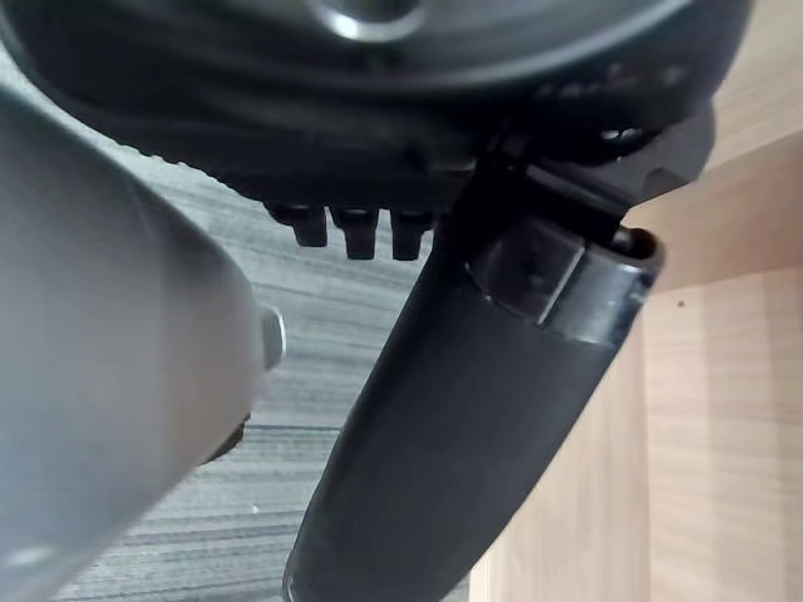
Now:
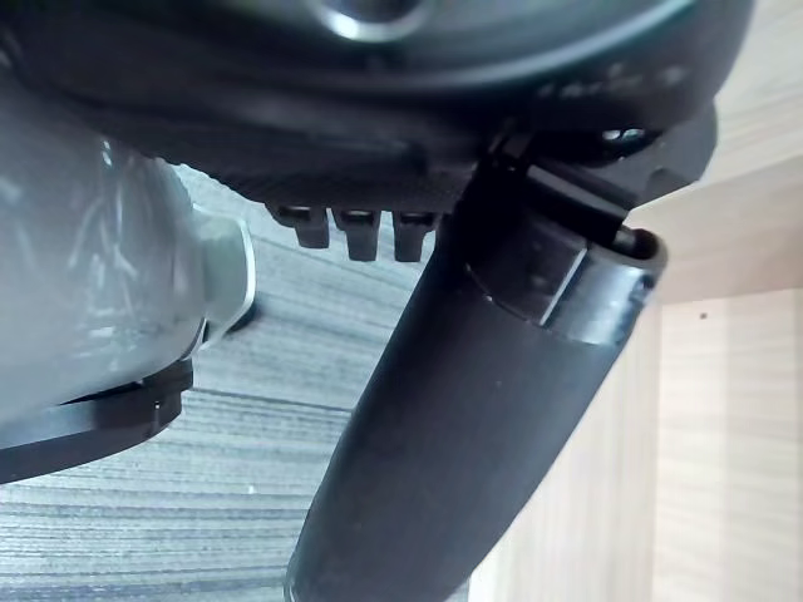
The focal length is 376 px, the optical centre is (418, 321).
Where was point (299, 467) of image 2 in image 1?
[297, 485]
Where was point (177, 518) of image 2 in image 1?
[190, 541]
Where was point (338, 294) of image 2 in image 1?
[320, 322]
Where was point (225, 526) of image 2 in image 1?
[234, 544]
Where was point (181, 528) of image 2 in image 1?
[194, 549]
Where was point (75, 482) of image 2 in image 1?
hidden
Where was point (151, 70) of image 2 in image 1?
on the gripper
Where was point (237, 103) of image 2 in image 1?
on the gripper
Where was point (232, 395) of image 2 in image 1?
hidden
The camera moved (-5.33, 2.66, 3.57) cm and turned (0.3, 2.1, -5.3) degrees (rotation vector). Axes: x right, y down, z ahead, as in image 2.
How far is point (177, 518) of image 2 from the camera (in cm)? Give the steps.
Same point in image 1: (190, 541)
Lens distortion: small
With the camera's turn undone = (190, 541) rotated by (-0.3, -2.1, 5.3) degrees = (150, 526)
Shift in x = 150 - 177 = -27 px
Pixels from centre = 150 - 418 = -268 px
Depth = (focal length * move right - pixels from centre * move ahead) / shift = (376 * (-5.33) - (-268) * 3.57) / (-27) = (-2004.08 - (-956.76)) / (-27) = -1047.32 / (-27) = 38.8 cm
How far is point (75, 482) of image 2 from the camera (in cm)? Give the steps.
Same point in image 1: hidden, so can't triangulate
Depth ≈ 35.8 cm
